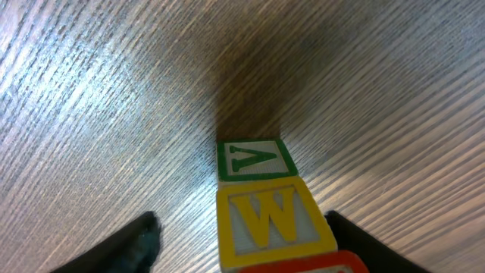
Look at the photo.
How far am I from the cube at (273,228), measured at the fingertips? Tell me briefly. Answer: Roughly 3 cm.
